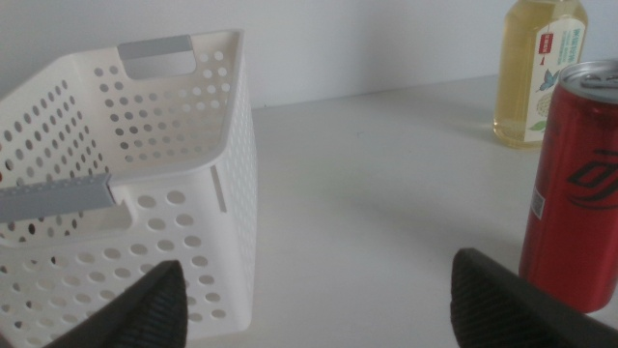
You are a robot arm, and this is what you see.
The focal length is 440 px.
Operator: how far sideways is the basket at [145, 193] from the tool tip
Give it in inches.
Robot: left: 3.5 in
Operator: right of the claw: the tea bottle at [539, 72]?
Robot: yes
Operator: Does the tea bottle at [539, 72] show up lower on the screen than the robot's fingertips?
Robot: no
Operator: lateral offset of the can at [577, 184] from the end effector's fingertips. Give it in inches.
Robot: right: 5.5 in
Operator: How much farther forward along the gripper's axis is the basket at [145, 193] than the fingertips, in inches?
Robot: 4.3 in
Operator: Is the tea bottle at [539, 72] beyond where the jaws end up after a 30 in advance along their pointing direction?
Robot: no
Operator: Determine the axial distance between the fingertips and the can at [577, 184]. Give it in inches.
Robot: 4.5 in
